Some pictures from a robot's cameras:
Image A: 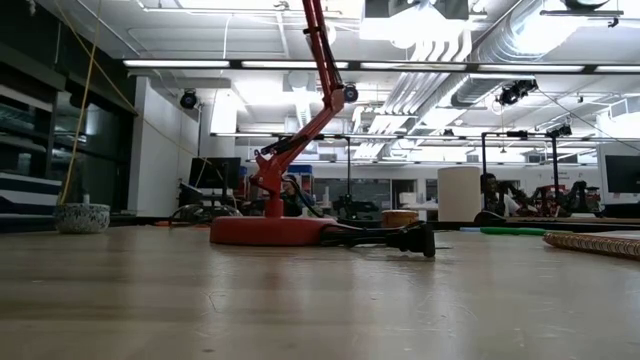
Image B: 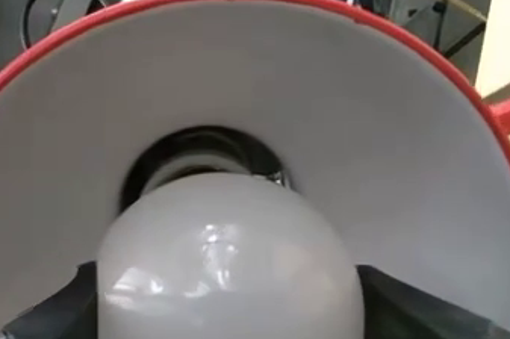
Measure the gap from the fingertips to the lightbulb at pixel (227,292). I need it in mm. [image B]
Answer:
25 millimetres
